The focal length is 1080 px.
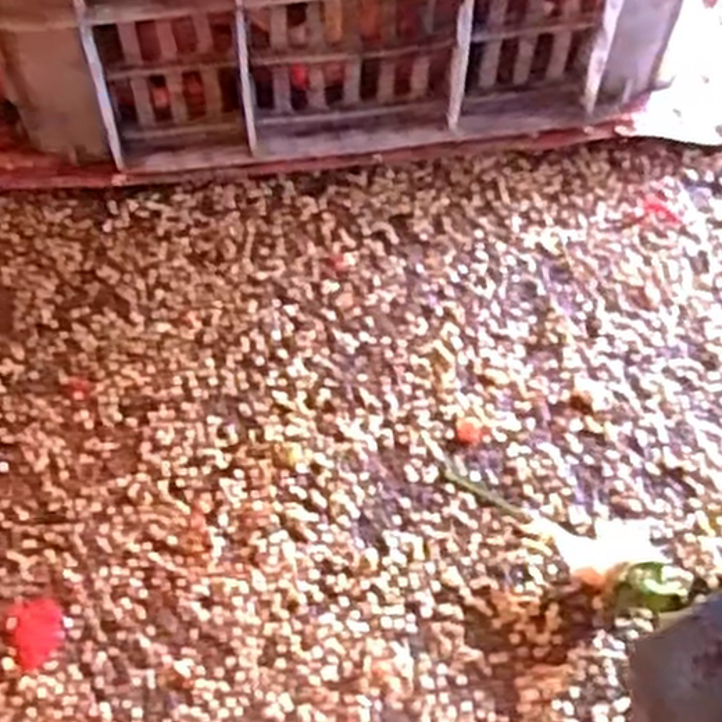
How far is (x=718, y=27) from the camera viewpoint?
60.5cm

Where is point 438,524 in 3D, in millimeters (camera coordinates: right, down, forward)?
(31, 68, 450)

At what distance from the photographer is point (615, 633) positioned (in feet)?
1.409

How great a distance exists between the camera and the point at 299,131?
0.530m

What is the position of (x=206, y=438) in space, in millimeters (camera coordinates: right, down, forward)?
(-68, 34, 467)

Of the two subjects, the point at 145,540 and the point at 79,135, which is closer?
the point at 145,540

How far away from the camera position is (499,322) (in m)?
0.505

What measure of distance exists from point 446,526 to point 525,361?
0.295ft

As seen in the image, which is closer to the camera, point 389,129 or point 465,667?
point 465,667

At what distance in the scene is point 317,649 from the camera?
16.57 inches

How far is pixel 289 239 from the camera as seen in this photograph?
525mm

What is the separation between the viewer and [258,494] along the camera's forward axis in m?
0.453

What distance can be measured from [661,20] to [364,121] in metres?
0.143

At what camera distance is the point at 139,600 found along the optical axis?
0.427m

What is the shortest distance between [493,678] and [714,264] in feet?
0.754

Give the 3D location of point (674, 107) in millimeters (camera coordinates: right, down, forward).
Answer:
(155, -126, 555)

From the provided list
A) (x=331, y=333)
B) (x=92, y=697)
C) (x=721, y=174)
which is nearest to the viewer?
(x=92, y=697)

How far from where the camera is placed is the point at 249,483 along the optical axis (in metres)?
0.456

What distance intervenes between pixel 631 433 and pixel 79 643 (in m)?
0.248

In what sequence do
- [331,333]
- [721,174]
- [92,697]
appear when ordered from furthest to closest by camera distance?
1. [721,174]
2. [331,333]
3. [92,697]

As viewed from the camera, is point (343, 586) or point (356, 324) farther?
point (356, 324)

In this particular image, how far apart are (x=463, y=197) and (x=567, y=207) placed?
0.167ft

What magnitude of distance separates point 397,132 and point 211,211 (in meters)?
0.099
